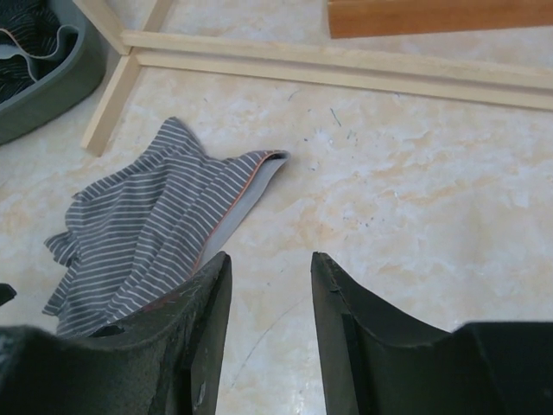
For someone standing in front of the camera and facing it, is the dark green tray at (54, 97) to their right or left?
right
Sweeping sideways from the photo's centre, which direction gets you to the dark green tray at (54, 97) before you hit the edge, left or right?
left
